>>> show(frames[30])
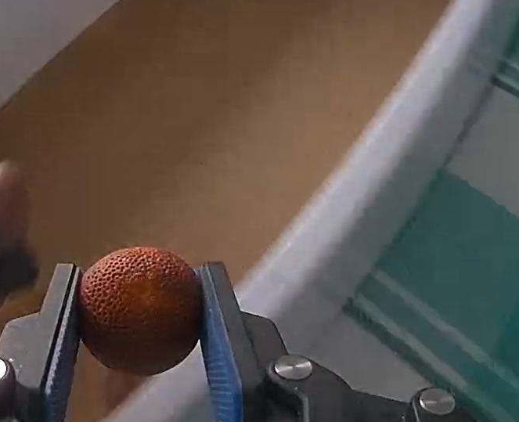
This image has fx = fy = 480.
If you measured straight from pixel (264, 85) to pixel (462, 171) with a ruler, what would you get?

About 14 centimetres apart.

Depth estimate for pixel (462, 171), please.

Approximately 26 centimetres.

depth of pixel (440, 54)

Pixel (440, 54) sits about 18 centimetres away.

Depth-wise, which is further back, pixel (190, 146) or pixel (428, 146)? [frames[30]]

I think pixel (190, 146).

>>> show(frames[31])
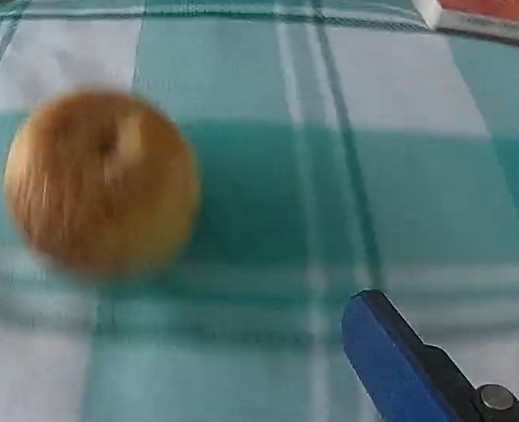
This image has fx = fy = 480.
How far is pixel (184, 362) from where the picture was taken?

That's 15 centimetres.

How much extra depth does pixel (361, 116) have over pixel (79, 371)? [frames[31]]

It's 8 centimetres farther away.

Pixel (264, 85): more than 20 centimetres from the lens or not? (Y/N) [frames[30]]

Y

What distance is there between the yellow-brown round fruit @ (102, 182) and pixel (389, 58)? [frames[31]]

roughly 18 centimetres

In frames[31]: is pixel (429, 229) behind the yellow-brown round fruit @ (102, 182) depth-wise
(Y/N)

Y

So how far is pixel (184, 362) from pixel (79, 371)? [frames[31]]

Best guess: 3 centimetres.

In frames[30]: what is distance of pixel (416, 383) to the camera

That's 22 centimetres.

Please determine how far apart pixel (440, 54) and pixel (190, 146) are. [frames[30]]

Around 17 centimetres, point to point.

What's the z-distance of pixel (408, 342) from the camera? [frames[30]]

Somewhere near 23 centimetres.

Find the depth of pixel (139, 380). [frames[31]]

15 centimetres, roughly.

